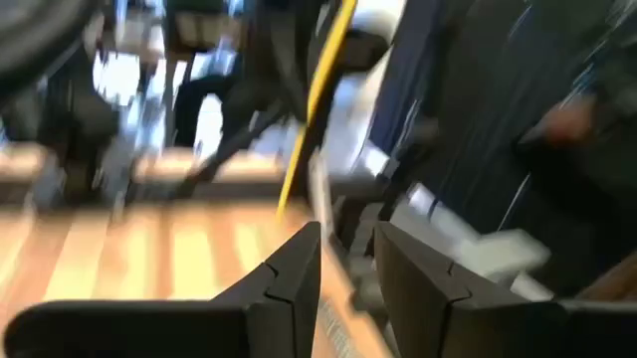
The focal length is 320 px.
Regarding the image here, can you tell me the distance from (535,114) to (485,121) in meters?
0.31

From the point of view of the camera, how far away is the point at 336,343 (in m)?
0.39

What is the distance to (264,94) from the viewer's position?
25.2 cm

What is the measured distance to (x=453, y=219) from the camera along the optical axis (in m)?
2.36

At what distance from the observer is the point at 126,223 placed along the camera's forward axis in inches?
19.26

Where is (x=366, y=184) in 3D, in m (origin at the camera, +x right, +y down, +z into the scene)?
(0.104, 0.005, 0.729)

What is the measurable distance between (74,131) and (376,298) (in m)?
0.48

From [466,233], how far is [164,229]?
216.8 cm

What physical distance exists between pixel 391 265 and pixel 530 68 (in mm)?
2207

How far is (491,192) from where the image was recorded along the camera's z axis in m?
2.08

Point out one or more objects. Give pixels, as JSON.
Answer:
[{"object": "yellow utensil", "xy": [318, 89]}]

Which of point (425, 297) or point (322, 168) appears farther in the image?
point (322, 168)

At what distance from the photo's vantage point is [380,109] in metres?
3.10

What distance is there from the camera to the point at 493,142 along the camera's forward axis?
2.05 metres

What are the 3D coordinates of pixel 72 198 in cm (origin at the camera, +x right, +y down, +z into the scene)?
(-38.1, 2.5, 48.9)

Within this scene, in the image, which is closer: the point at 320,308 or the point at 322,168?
the point at 320,308

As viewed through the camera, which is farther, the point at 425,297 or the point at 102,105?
the point at 102,105

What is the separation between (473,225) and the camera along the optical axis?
2224 mm
